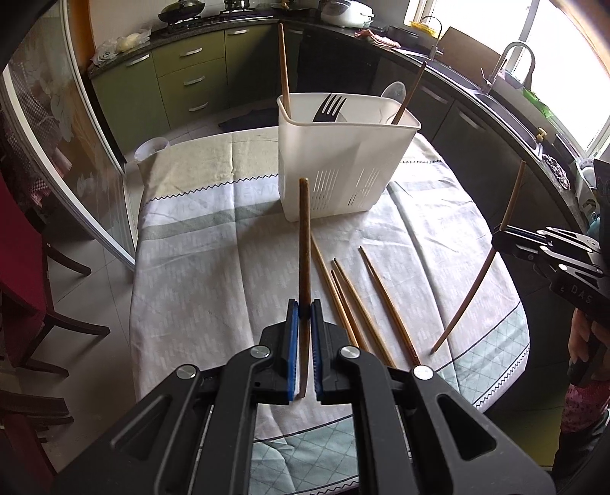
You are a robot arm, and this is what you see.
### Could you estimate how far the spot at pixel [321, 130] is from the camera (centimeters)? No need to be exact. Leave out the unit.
18

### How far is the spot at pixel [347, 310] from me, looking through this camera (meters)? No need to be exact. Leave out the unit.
0.26

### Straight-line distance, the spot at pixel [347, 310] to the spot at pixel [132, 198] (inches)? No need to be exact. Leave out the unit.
57

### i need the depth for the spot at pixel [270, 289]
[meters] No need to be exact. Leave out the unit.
0.27

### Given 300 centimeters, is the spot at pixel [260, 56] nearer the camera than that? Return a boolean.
True

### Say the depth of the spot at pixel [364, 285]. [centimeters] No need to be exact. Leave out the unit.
28

